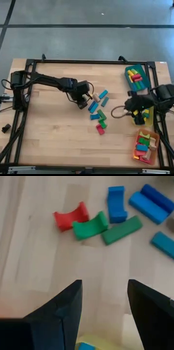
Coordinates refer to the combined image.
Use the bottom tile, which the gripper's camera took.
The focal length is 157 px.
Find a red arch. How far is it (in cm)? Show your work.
Location: (71, 216)
Opposite edges: (56, 223), (87, 210)
Size in the image = √((87 - 56)² + (223 - 210)²) = 34 px
Physical size ≈ 6.1 cm
Depth = focal length × physical size / size in the image = 157 × 6.1 / 34 = 28.2 cm
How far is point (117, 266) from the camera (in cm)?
29.3
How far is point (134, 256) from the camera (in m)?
0.295
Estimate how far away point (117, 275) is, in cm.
29.1
